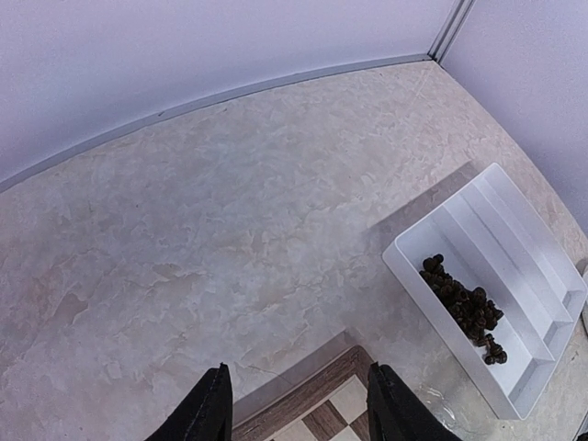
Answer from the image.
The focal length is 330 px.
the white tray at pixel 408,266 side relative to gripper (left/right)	Right
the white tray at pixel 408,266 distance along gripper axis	8in
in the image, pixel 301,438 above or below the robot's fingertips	Below
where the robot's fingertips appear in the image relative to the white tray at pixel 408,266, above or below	Below
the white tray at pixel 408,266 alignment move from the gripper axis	Right by 5in, down by 4in
